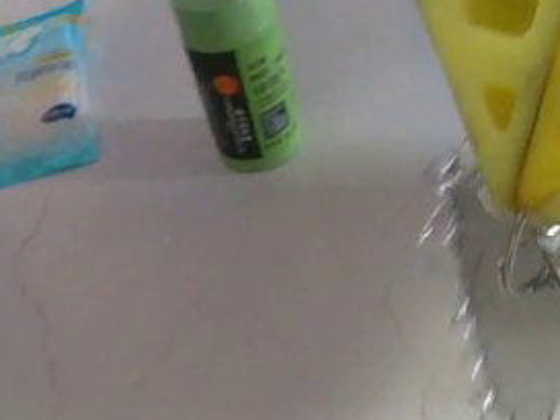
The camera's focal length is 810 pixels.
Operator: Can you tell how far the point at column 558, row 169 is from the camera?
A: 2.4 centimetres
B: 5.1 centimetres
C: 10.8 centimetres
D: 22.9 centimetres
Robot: C
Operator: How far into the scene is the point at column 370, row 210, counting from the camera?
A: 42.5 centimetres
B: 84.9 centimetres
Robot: A
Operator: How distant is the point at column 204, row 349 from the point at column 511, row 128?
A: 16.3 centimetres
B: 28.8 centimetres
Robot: B
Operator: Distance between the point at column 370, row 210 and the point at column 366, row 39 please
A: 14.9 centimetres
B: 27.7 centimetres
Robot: A
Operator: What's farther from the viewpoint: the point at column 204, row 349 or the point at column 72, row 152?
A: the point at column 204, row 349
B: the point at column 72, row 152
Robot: B
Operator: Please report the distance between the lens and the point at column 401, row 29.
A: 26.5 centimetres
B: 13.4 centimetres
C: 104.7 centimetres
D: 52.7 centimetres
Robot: D
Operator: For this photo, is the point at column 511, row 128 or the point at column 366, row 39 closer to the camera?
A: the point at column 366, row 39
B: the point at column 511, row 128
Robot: B
